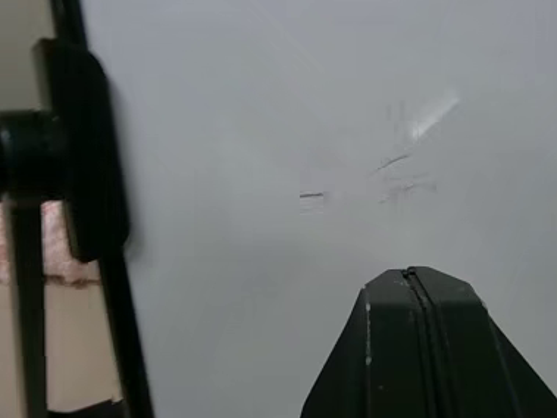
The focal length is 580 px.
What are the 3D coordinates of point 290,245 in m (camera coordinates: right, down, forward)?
(0.003, 0.008, 0.129)

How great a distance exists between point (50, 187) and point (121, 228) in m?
0.016

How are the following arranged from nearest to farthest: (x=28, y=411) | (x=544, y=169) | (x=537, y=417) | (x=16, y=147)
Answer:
(x=537, y=417) → (x=16, y=147) → (x=544, y=169) → (x=28, y=411)

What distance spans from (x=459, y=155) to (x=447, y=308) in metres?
0.081

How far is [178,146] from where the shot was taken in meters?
0.121

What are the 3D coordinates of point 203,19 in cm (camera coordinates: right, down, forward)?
(-1.5, -3.8, 12.2)

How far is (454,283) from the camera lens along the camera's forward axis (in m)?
0.084

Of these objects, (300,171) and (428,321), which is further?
(300,171)

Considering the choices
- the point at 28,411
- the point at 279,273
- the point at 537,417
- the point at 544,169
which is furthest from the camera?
the point at 28,411

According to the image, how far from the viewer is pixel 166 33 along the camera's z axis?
0.120m

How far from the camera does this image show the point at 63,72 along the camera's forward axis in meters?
0.108

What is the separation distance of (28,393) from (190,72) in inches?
4.38

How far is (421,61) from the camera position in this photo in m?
0.140

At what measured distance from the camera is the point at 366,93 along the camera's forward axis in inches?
5.33

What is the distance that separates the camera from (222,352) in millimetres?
124

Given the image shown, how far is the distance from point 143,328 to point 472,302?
0.071 m

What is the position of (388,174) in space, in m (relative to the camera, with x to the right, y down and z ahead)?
(0.026, -0.008, 0.137)

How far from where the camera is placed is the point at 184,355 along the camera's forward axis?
12.2 centimetres

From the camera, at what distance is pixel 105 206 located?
0.371ft

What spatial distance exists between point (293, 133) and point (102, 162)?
4.0 cm

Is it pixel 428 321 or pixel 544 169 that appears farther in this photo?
pixel 544 169

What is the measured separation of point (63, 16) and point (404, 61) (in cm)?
7.4
